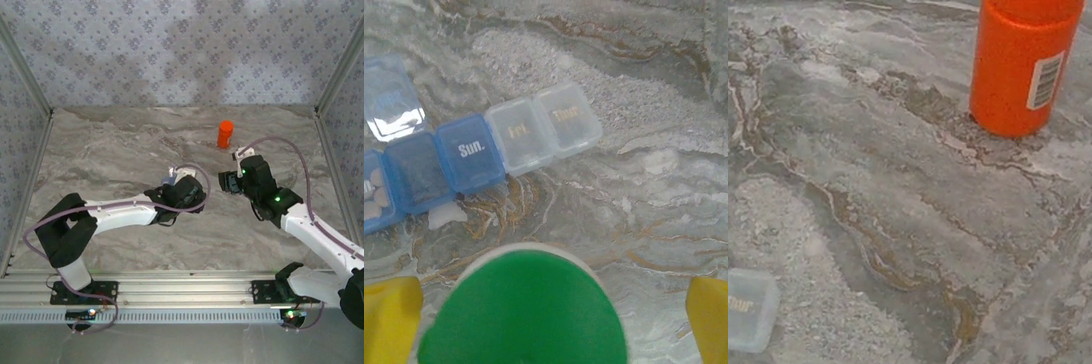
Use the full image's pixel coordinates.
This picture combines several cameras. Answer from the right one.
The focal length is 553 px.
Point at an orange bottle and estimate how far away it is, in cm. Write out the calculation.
Position in the image: (1027, 30)
Edge pixels: (978, 20), (1073, 42)
Apparent size = sqrt((1073 - 978)**2 + (42 - 20)**2) = 98 px
Actual size ~ 5.1 cm
Depth = focal length * actual size / apparent size = 553 * 5.1 / 98 = 28.8 cm
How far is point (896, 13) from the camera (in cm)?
40.7
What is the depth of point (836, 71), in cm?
38.0
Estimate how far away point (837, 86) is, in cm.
37.4
